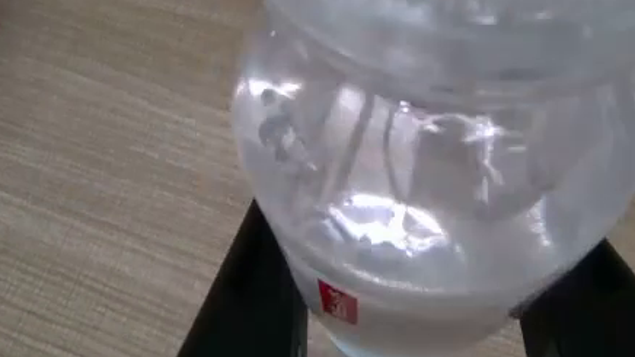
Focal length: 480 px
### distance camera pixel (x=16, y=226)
Depth: 25.8 centimeters.

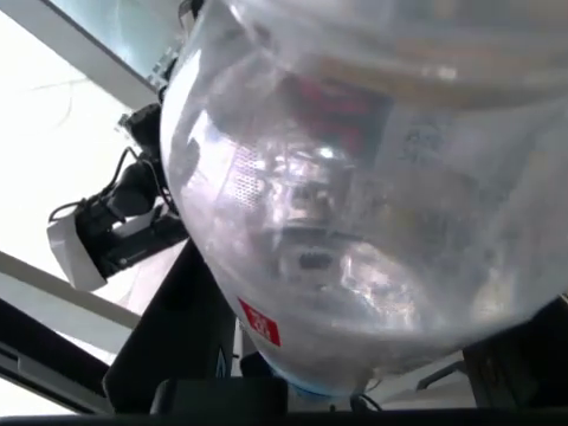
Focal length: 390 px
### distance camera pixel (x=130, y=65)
Depth: 313.6 centimeters.

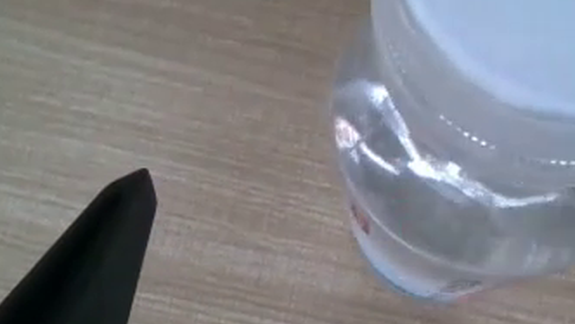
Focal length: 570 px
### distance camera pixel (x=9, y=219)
Depth: 27.8 centimeters.

